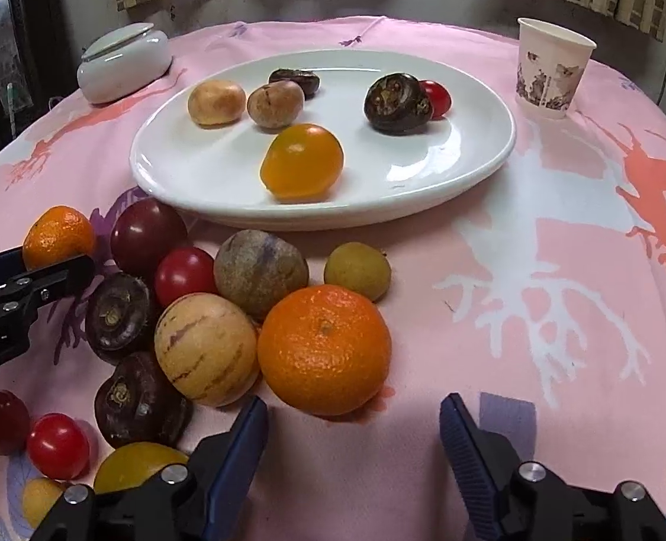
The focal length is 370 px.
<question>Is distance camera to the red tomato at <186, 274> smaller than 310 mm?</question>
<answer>Yes.</answer>
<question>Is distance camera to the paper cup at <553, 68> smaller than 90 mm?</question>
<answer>No.</answer>
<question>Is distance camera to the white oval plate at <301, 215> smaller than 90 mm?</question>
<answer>No.</answer>
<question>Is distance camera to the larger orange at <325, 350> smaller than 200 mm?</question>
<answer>Yes.</answer>
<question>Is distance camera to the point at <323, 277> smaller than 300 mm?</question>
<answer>Yes.</answer>
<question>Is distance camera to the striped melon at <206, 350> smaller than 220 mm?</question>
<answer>Yes.</answer>
